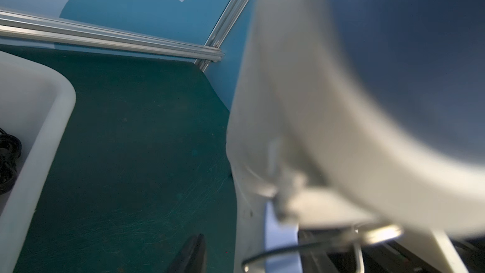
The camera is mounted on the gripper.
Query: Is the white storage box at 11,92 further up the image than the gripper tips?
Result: Yes.
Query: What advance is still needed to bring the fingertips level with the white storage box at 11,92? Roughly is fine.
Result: Around 18 cm to go.
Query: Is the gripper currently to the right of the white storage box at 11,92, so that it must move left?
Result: Yes
